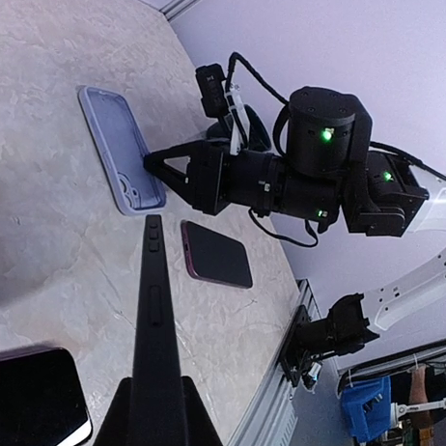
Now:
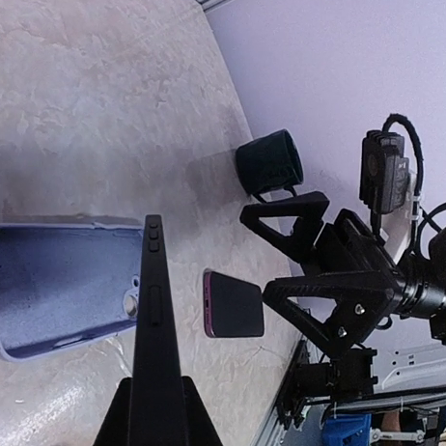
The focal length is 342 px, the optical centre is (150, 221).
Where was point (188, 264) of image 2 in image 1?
[164, 213]
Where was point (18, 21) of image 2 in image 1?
[5, 30]
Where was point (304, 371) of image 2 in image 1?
[305, 329]
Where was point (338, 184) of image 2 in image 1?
hidden
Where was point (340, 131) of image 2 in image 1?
hidden
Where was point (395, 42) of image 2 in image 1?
[341, 16]
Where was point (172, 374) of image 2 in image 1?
on the gripper
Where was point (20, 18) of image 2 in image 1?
[6, 28]
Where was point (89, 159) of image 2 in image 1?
[67, 124]
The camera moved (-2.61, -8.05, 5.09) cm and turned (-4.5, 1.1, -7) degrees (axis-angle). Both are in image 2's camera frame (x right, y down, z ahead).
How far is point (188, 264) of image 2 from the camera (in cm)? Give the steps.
In image 1: (164, 213)
Lens distortion: small
Corrected for the turn = (164, 213) rotated by (4.5, -1.1, 7) degrees = (160, 187)
Parallax in y = 187 - 264 = -77 px
Pixels from centre = 187 - 221 = -34 px
Depth = (focal length * move down - pixels from centre * move ahead) / parallax = (342 * (-8.05) - (-34) * 5.09) / (-77) = (-2753.1 - (-173.06)) / (-77) = -2580.04 / (-77) = 33.5 cm
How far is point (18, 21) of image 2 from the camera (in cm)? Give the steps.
In image 1: (5, 30)
Lens distortion: too large to triangulate
Estimated depth: about 22.1 cm
